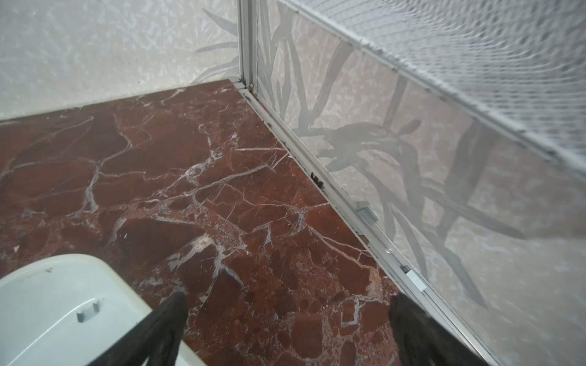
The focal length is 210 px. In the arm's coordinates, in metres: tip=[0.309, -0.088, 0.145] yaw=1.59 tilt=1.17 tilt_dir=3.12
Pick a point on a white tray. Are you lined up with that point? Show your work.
White tray: pixel (47, 301)
Where the gripper would land if lowered vertically: (271, 338)
Error right in the picture ≈ -0.188 m
Error up in the picture ≈ 0.021 m
Picture right, in the arm's axes = (cos(yaw), sin(yaw)) = (cos(1.59), sin(1.59)) = (-0.019, 1.000)
Picture up, in the arm's axes = (-sin(yaw), cos(yaw)) = (-1.000, -0.019)
Move = error right × picture right + error up × picture up = -0.188 × (-0.019, 1.000) + 0.021 × (-1.000, -0.019) = (-0.017, -0.188) m
New position = tip + move = (0.309, -0.088) + (-0.017, -0.188) = (0.292, -0.276) m
Distance to move = √((-0.017)² + (-0.188)²) = 0.189 m
Lined up (within 0.02 m)? 0.189 ≥ 0.02, so no
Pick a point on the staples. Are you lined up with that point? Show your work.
Staples: pixel (87, 312)
Where the gripper would land if lowered vertically: (271, 338)
Error right in the picture ≈ -0.172 m
Error up in the picture ≈ 0.018 m
Picture right, in the arm's axes = (cos(yaw), sin(yaw)) = (cos(1.59), sin(1.59)) = (-0.019, 1.000)
Picture up, in the arm's axes = (-sin(yaw), cos(yaw)) = (-1.000, -0.019)
Move = error right × picture right + error up × picture up = -0.172 × (-0.019, 1.000) + 0.018 × (-1.000, -0.019) = (-0.015, -0.172) m
New position = tip + move = (0.309, -0.088) + (-0.015, -0.172) = (0.294, -0.260) m
Distance to move = √((-0.015)² + (-0.172)²) = 0.173 m
Lined up (within 0.02 m)? 0.173 ≥ 0.02, so no
